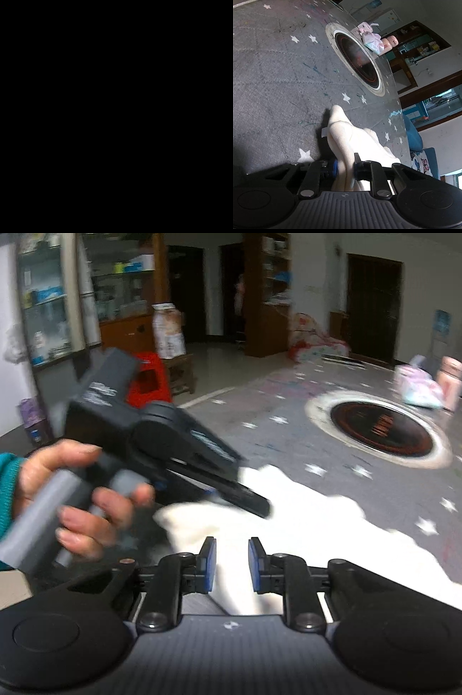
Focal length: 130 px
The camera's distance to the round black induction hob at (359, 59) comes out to 42.6cm.
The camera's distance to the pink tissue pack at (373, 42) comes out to 55.8cm.
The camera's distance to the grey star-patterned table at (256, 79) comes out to 12.2cm.
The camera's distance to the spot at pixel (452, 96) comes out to 303.0cm.
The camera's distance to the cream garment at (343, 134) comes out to 14.2cm.
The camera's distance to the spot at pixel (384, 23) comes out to 342.8cm.
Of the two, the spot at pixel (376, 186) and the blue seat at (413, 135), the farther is the blue seat at (413, 135).
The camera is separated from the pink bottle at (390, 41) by 64.2cm.
